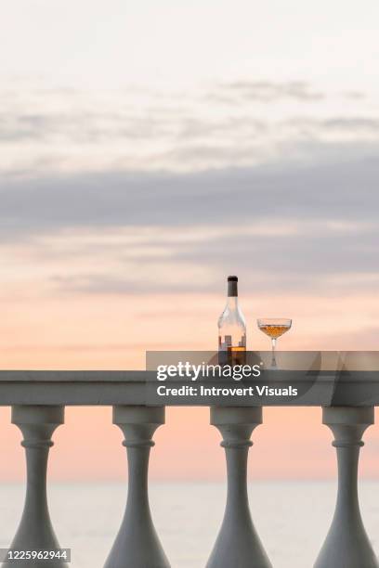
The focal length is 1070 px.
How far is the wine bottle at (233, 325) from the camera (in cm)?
457.0
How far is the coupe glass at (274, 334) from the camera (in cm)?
463.3
